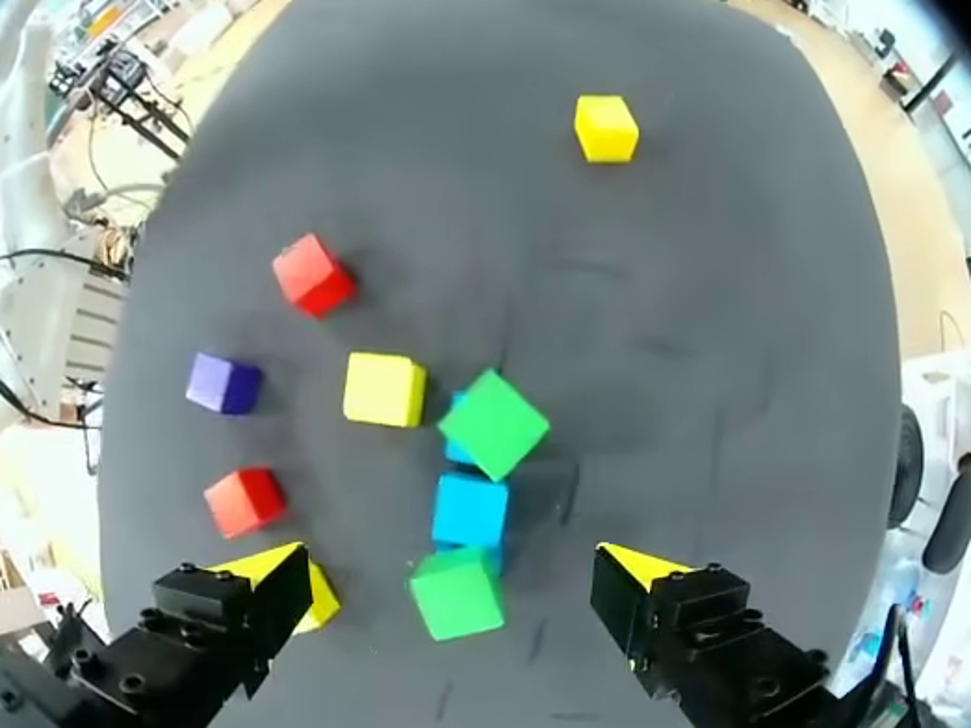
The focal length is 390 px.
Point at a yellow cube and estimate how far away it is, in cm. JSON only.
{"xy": [385, 383], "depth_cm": 17.9}
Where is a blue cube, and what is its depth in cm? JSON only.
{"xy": [472, 504], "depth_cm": 17.2}
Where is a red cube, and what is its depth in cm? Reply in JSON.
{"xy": [314, 281], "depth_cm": 18.5}
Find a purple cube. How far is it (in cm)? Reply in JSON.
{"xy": [223, 387], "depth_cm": 18.8}
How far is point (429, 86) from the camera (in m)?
0.22
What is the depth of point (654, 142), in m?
0.20
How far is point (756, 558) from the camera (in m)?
0.18
